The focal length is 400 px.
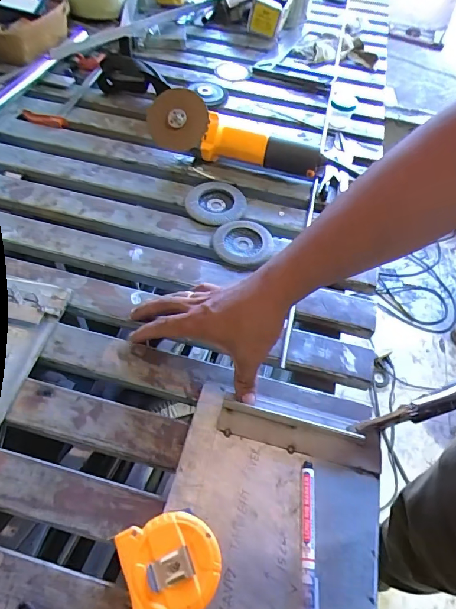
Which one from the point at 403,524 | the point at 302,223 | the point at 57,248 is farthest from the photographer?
the point at 403,524

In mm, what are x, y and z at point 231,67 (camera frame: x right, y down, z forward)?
(9, -528, 892)

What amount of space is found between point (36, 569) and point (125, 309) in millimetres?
275

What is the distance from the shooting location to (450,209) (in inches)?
13.95

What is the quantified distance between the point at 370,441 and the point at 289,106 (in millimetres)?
684

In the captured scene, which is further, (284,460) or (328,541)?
(284,460)

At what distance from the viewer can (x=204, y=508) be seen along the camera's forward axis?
380 millimetres

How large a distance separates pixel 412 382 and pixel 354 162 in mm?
985

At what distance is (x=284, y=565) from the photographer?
35.6 cm

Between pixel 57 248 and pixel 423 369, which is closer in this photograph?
pixel 57 248

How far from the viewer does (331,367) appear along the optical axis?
19.04 inches

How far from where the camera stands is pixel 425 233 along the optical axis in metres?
0.370

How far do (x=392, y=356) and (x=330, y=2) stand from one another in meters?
1.142

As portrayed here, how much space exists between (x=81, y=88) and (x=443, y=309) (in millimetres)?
1486

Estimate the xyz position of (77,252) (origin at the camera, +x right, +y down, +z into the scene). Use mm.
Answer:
(-210, -73, 556)

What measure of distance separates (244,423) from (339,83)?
78.8cm

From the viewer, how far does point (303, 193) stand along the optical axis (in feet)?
2.167

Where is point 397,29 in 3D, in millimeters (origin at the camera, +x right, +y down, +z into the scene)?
(976, -1580, 2300)

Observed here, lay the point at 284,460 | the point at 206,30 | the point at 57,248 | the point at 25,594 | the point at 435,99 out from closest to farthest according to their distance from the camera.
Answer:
the point at 25,594
the point at 284,460
the point at 57,248
the point at 206,30
the point at 435,99

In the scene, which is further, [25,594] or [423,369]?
[423,369]

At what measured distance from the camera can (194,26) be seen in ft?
3.231

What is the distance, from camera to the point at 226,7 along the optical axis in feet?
3.239

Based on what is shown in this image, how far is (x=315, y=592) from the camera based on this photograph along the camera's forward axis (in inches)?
13.38
